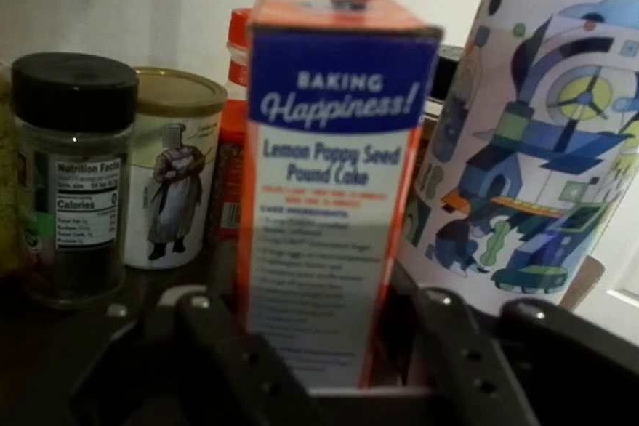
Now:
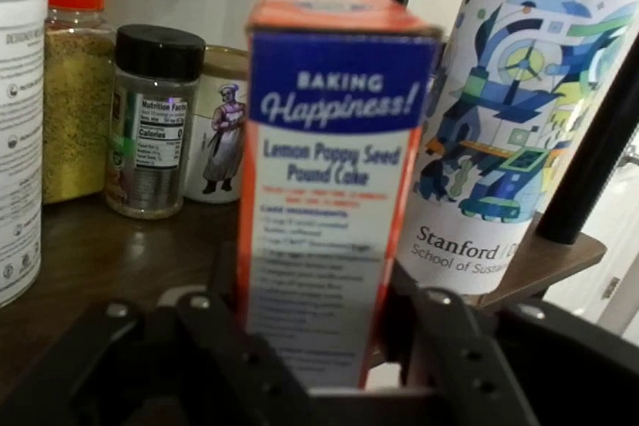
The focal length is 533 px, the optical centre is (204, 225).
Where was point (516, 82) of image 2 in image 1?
[573, 122]
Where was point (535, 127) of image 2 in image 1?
[595, 178]
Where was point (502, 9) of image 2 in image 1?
[553, 24]
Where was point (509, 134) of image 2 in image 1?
[560, 189]
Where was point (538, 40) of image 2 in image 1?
[605, 66]
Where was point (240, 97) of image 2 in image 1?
[189, 136]
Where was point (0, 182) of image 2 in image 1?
out of view
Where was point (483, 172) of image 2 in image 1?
[524, 237]
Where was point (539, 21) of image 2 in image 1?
[608, 41]
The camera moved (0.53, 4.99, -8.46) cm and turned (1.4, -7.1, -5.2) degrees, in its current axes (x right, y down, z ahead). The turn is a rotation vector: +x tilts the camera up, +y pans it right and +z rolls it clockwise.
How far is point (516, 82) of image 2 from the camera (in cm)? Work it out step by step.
Same point in image 1: (573, 122)
Lens distortion: small
Corrected for the turn = (573, 122) rotated by (-1.4, 7.1, 5.2) degrees = (687, 166)
Parallax in x = 687 - 516 = 171 px
Pixels from centre = 687 - 204 = 483 px
Depth = (focal length * move right - pixels from centre * move ahead) / parallax = (533 * 0.53 - 483 * (-8.46)) / 171 = (282.49 - (-4086.18)) / 171 = 4368.67 / 171 = 25.5 cm
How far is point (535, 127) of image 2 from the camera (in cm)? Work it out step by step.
Same point in image 1: (595, 178)
Lens distortion: small
Corrected for the turn = (595, 178) rotated by (-1.4, 7.1, 5.2) degrees = (709, 229)
Parallax in x = 709 - 535 = 174 px
Pixels from centre = 709 - 204 = 505 px
Depth = (focal length * move right - pixels from centre * move ahead) / parallax = (533 * 0.53 - 505 * (-8.46)) / 174 = (282.49 - (-4272.3)) / 174 = 4554.79 / 174 = 26.2 cm
